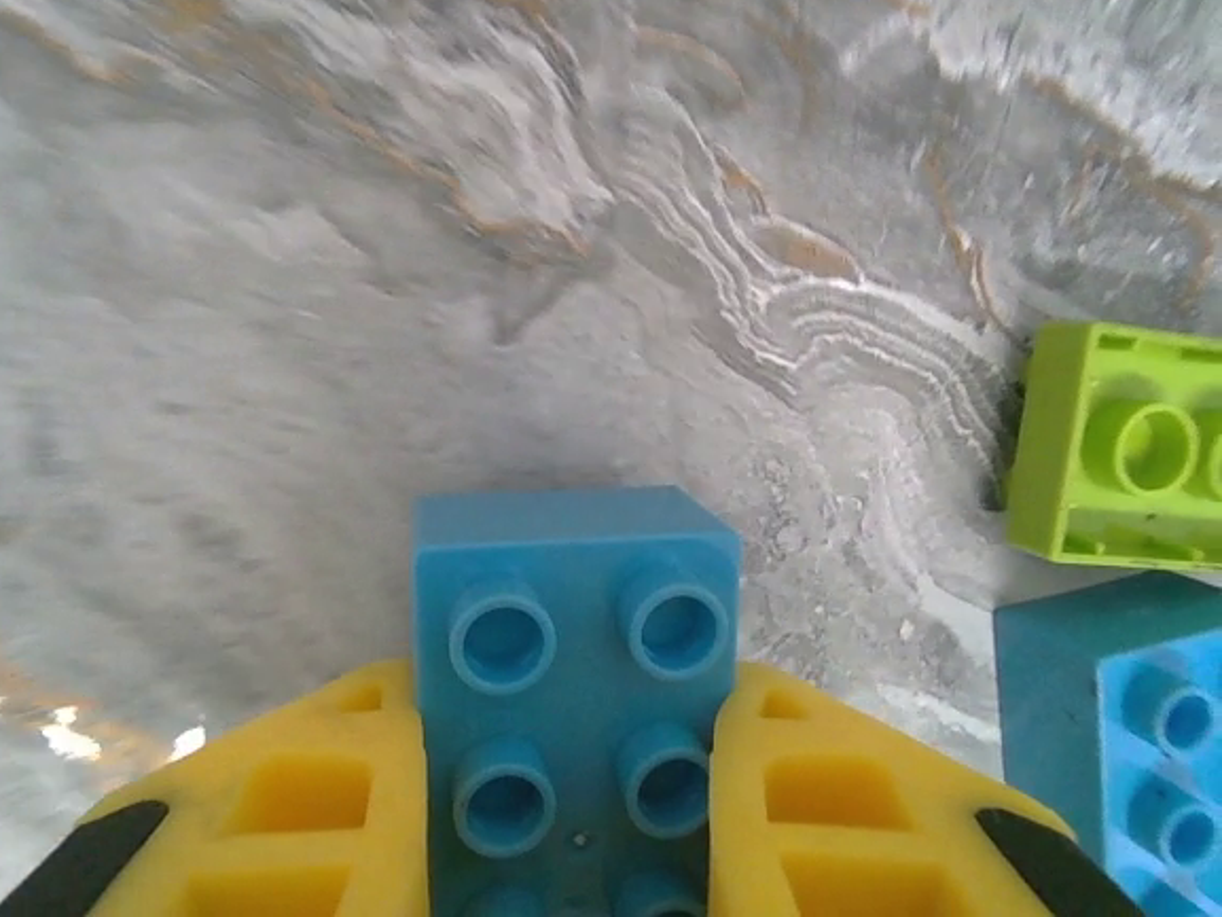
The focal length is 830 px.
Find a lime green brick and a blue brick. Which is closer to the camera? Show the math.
Lime green brick: pixel (1117, 477), depth ≈ 11.1 cm
Blue brick: pixel (574, 610), depth ≈ 7.7 cm
Comparison: 7.7 < 11.1
Answer: blue brick
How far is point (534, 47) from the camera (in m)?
0.10
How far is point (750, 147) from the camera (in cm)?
10.8
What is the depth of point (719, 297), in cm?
11.0
